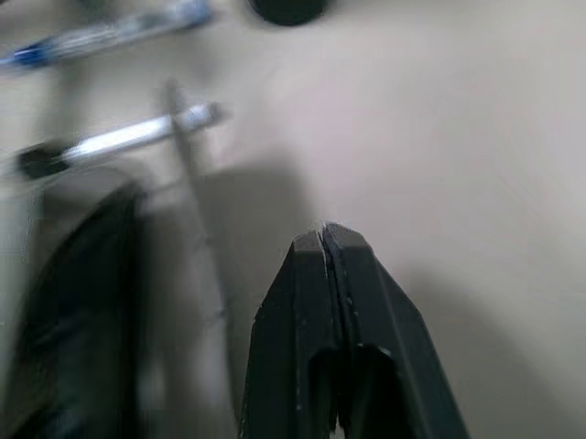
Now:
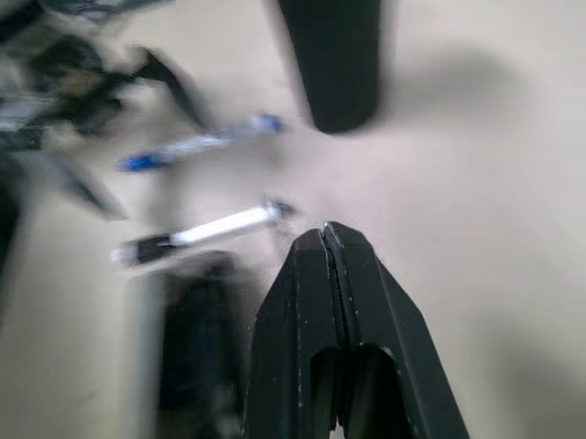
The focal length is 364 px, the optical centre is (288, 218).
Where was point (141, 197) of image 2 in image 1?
[31, 98]
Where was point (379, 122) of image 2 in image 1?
[327, 13]
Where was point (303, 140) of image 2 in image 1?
[235, 33]
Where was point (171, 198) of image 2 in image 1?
[70, 101]
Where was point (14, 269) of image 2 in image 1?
out of view
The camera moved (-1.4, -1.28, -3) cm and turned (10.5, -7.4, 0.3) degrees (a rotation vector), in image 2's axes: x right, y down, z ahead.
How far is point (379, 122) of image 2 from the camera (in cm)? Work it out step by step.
Match in image 1: (327, 13)
Lens distortion: small
Without the rotation = (327, 13) rotated by (-10.5, 7.4, -0.3) degrees = (370, 90)
Parallax in y = 90 - 122 = -32 px
Pixels from centre = 90 - 218 = -128 px
Depth = (focal length * move down - pixels from centre * move ahead) / parallax = (364 * (-1.28) - (-128) * (-3)) / (-32) = (-465.92 - 384) / (-32) = -849.92 / (-32) = 26.6 cm
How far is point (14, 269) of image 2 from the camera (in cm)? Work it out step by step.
Match in image 1: out of view, so can't triangulate
Depth ≈ 26.1 cm
